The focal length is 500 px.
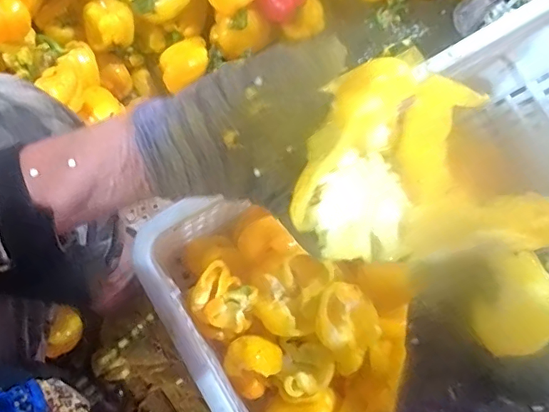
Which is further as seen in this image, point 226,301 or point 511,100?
point 511,100

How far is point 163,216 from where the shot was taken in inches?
17.17

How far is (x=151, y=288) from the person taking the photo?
425mm

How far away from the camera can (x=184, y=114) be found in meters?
0.259

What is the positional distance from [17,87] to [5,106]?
2.7cm

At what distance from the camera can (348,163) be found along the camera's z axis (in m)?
0.265

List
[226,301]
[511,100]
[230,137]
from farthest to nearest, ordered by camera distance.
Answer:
1. [511,100]
2. [226,301]
3. [230,137]

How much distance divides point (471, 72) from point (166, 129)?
52.9 centimetres

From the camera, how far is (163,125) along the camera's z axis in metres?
0.266

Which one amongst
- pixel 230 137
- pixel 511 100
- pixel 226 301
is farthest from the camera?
pixel 511 100

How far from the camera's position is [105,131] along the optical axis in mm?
278

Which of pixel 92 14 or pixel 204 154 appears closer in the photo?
pixel 204 154

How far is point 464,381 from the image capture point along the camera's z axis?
0.214 metres

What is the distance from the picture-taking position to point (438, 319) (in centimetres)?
22.2

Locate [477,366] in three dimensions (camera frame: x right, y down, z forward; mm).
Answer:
(81, 65, 212)

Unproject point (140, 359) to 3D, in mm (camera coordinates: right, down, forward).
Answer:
(-189, 213, 669)

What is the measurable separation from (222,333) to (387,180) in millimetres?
379

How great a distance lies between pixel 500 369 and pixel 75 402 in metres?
0.313

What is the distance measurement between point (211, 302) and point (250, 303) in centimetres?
4.4

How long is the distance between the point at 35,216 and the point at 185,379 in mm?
463

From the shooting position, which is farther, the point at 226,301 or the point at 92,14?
the point at 92,14

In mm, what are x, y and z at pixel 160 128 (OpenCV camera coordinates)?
(-63, -42, 266)

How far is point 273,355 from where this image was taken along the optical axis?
0.561 meters
